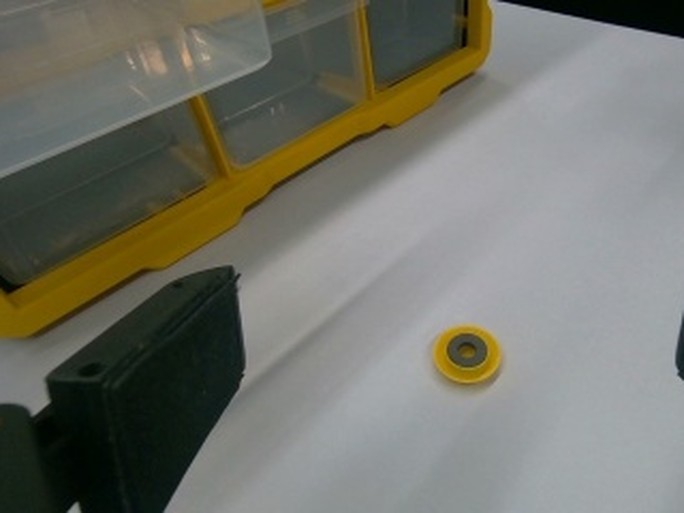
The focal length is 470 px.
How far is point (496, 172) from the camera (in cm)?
30.8
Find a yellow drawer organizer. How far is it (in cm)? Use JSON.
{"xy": [86, 208], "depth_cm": 22.9}
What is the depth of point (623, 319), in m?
0.219
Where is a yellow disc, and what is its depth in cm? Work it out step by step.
Pixel: (467, 347)
Edges: (434, 354), (501, 354)
Size in the image = 501 − 434 = 67 px
Real size ≈ 2.9 cm
Distance = focal length × real size / size in the image = 470 × 2.9 / 67 = 20.3 cm
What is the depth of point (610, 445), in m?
0.178
